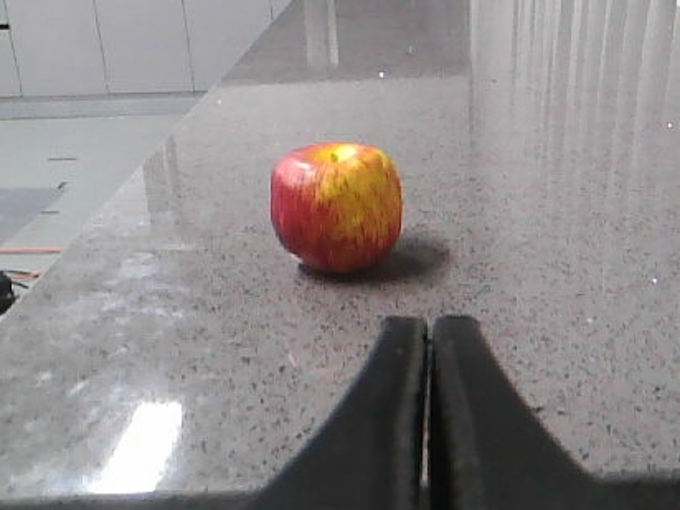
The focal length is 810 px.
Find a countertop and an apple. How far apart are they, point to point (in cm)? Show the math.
Countertop: pixel (647, 299), depth ≈ 40.6 cm
Apple: pixel (337, 207), depth ≈ 41.8 cm
Difference across the image ≈ 16.2 cm
Depth difference = 41.8 - 40.6 = 1.2 cm
Straight-line distance = √(difference across the image² + depth difference²) = √(16.2² + 1.2²) = 16.2 cm
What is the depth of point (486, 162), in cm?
61.4
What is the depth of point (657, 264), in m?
0.441
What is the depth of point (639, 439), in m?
0.306
